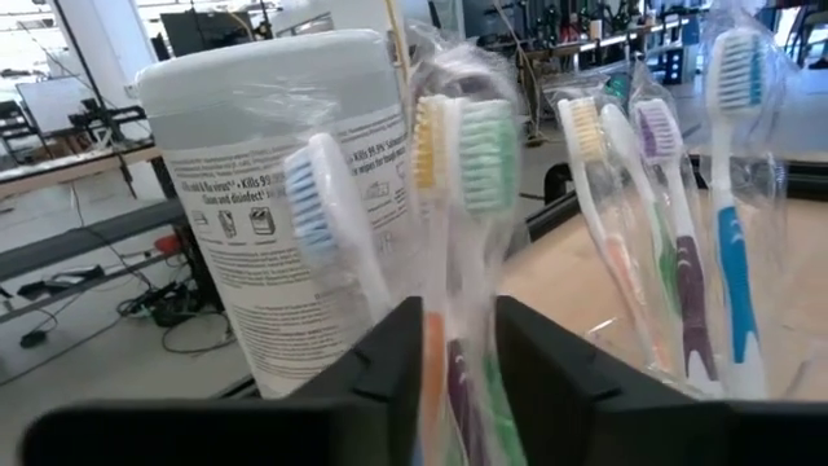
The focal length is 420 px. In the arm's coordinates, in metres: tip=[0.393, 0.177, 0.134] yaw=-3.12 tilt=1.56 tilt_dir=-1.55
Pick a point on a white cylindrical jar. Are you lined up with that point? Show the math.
White cylindrical jar: pixel (280, 206)
Spot straight below the gripper: (456, 310)
Gap right in the image ≈ -0.057 m
Gap up in the image ≈ 0.048 m
Image right, in the arm's axes = (cos(yaw), sin(yaw)) = (cos(-3.12), sin(-3.12)) = (-1.000, -0.022)
Image up, in the arm's axes = (-sin(yaw), cos(yaw)) = (0.022, -1.000)
Move = gap right × image right + gap up × image up = -0.057 × (-1.000, -0.022) + 0.048 × (0.022, -1.000) = (0.058, -0.047) m
Goal = tip + move = (0.393, 0.177) + (0.058, -0.047) = (0.451, 0.130) m
Distance to move = √(0.058² + (-0.047)²) = 0.075 m
Lined up (within 0.02 m)? 0.075 ≥ 0.02, so no
